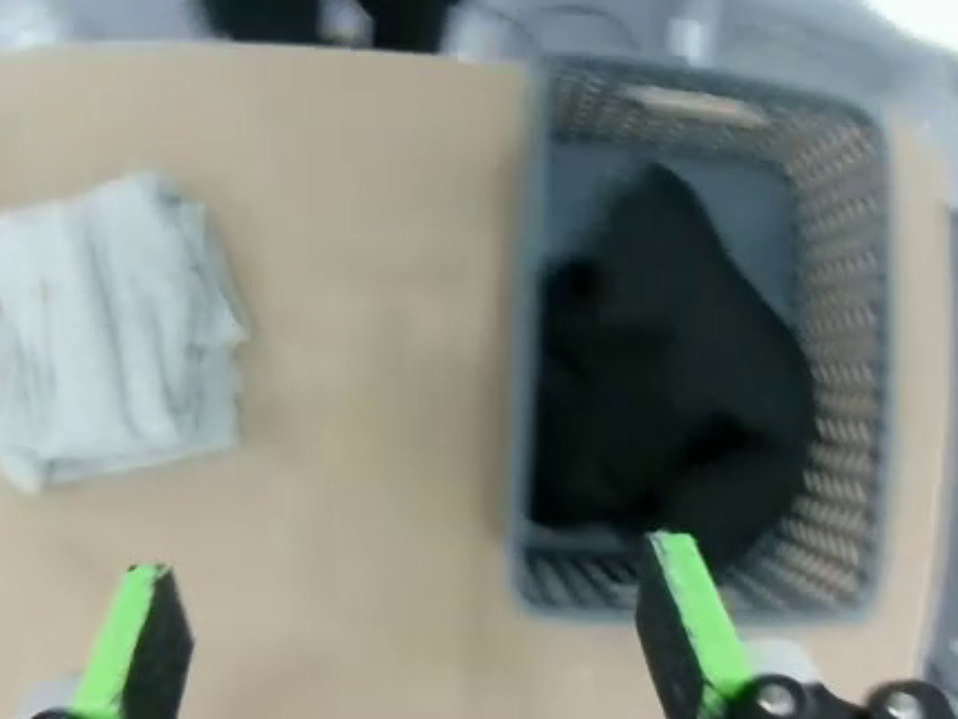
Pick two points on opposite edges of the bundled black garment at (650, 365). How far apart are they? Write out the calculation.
Actual size ≈ 13.8 cm
Opposite edges: (544, 360), (809, 373)
Size in pixels = √((809 − 544)² + (373 − 360)²) = 265 px
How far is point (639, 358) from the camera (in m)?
0.382
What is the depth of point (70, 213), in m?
0.481
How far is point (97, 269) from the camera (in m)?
0.474
